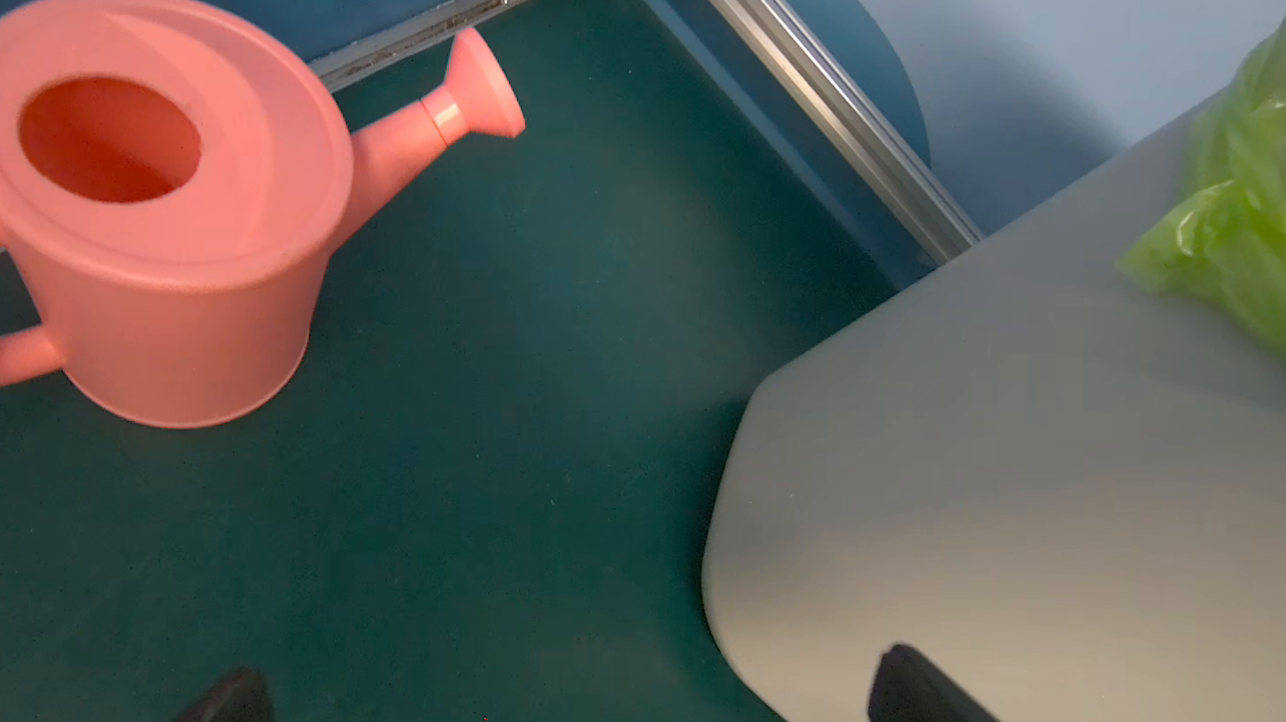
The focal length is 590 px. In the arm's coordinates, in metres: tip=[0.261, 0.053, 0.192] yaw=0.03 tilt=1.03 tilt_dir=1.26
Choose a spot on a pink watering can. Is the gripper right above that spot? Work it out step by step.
Pink watering can: at (151, 151)
Spot straight below the gripper: (332, 680)
Offset right in the image ≈ -0.094 m
Offset up in the image ≈ 0.136 m
Image right, in the arm's axes = (cos(yaw), sin(yaw)) = (cos(0.03), sin(0.03)) = (1.000, 0.030)
Image up, in the arm's axes = (-sin(yaw), cos(yaw)) = (-0.030, 1.000)
Move = offset right · image right + offset up · image up = -0.094 · (1.000, 0.030) + 0.136 · (-0.030, 1.000) = (-0.098, 0.133) m
Goal = tip + move = (0.261, 0.053) + (-0.098, 0.133) = (0.163, 0.186) m
Distance to move = √((-0.098)² + 0.133²) = 0.165 m
Lined up (within 0.02 m)? 0.165 ≥ 0.02, so no
